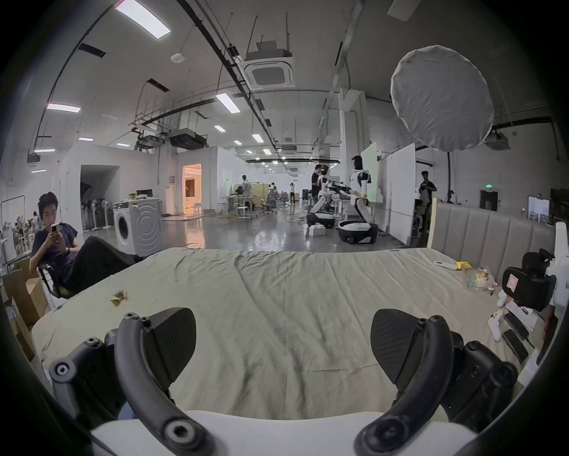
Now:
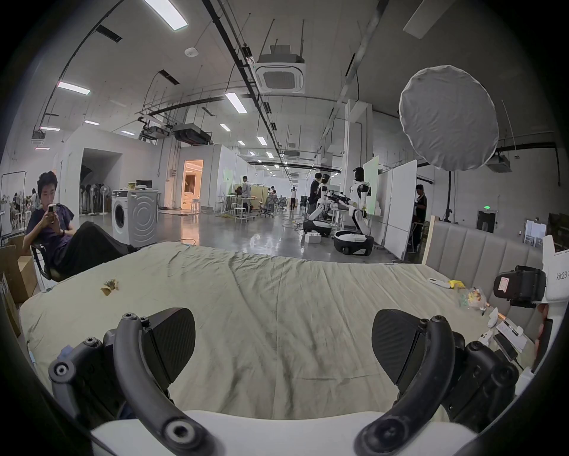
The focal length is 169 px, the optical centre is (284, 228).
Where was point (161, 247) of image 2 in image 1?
[167, 254]
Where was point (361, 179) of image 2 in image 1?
[360, 167]
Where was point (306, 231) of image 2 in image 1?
[310, 224]
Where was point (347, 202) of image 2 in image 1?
[348, 192]
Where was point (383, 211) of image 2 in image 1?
[385, 197]
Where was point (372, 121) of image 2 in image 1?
[366, 108]
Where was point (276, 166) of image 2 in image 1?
[275, 162]
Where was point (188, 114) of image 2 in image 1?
[181, 119]
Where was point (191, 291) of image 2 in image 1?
[199, 293]
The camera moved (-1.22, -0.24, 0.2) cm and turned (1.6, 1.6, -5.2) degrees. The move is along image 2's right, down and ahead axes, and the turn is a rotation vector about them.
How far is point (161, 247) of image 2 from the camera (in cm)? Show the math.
Match in image 1: (167, 254)
Lens distortion: too large to triangulate
Estimated depth ≈ 90.6 cm
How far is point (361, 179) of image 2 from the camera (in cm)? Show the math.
Match in image 1: (360, 167)
Lens distortion: too large to triangulate
Estimated depth ≈ 279.7 cm
